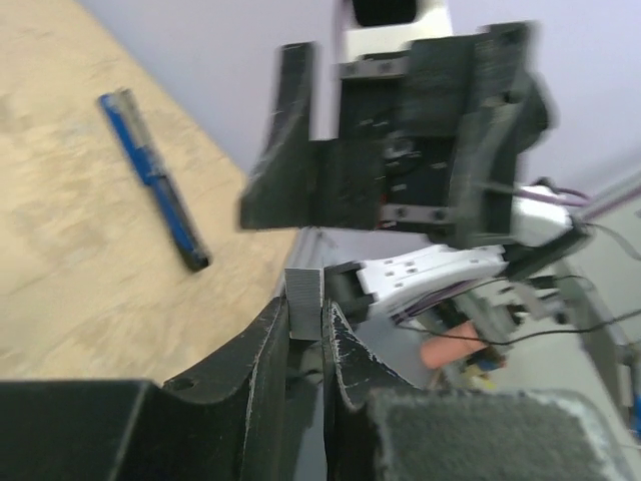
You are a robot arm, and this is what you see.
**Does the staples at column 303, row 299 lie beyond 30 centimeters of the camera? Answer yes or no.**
no

